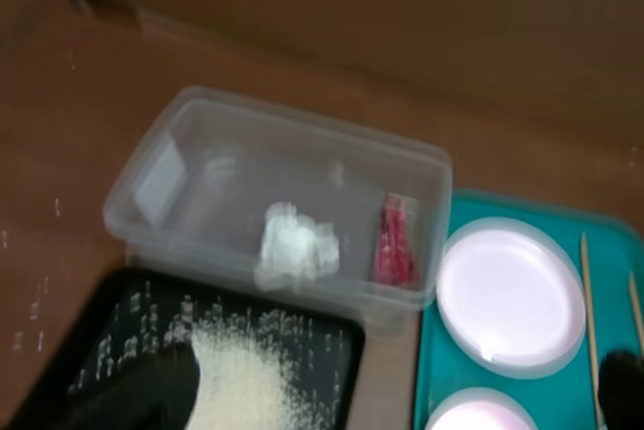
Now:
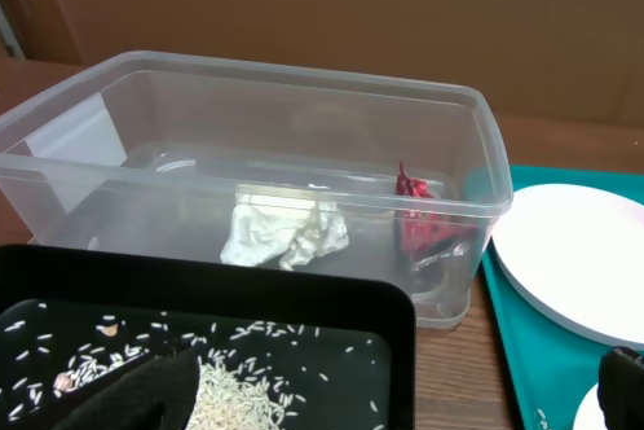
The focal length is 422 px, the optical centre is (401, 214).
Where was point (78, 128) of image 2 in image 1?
[157, 167]
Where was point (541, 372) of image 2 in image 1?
[438, 369]
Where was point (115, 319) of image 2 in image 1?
[189, 301]
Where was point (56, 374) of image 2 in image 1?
[163, 333]
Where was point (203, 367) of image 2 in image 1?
[241, 341]
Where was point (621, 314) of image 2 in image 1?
[505, 337]
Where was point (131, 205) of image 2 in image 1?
[200, 250]
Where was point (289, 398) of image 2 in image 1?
[288, 367]
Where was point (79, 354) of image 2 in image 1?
[174, 321]
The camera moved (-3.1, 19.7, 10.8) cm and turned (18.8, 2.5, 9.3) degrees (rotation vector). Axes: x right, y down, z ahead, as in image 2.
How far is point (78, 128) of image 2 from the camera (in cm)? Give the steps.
In image 1: (157, 167)
Lens distortion: small
With the camera's turn undone = (157, 167) rotated by (-18.8, -2.5, -9.3) degrees = (130, 352)
Shift in y = 352 - 128 = 224 px
Pixels from centre = 352 - 214 = 138 px
Depth = (focal length * move down - pixels from centre * move ahead) / shift = (422 * 19.7 - 138 * 10.8) / 224 = (8313.4 - 1490.4) / 224 = 6823 / 224 = 30.5 cm
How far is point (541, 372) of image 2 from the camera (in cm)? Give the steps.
In image 1: (438, 369)
Lens distortion: small
With the camera's turn undone = (438, 369) rotated by (-18.8, -2.5, -9.3) degrees = (467, 544)
Shift in y = 544 - 372 = 172 px
Pixels from centre = 544 - 214 = 330 px
Depth = (focal length * move down - pixels from centre * move ahead) / shift = (422 * 19.7 - 330 * 10.8) / 172 = (8313.4 - 3564) / 172 = 4749.4 / 172 = 27.6 cm
